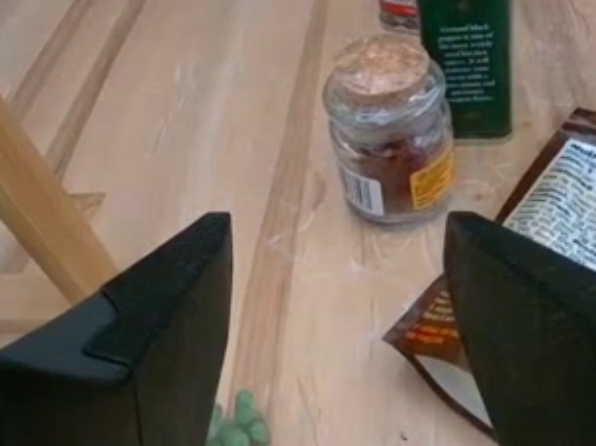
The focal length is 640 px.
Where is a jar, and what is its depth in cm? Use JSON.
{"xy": [387, 106], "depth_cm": 19.3}
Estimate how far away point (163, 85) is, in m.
0.33
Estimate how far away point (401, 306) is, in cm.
20.1
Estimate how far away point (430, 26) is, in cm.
21.3
